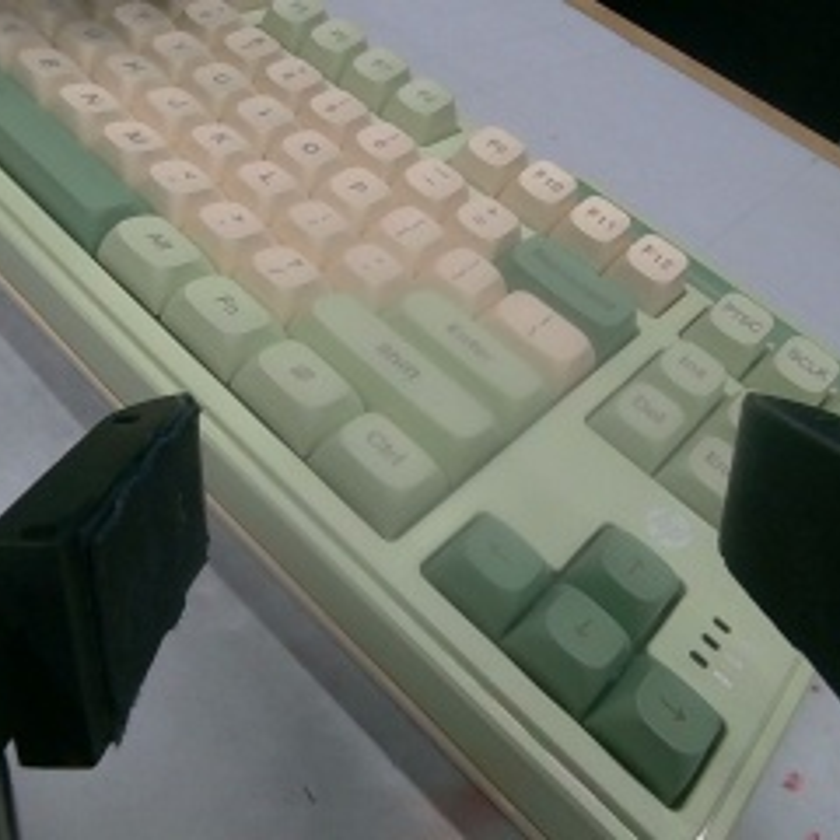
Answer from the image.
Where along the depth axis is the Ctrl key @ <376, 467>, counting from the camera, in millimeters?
143 mm.

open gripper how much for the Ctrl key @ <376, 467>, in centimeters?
2.2 cm.

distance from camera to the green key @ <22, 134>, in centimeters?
18.0 cm.

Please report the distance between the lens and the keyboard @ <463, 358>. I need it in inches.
6.6 in.

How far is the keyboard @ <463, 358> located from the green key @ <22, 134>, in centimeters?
11.8 cm.

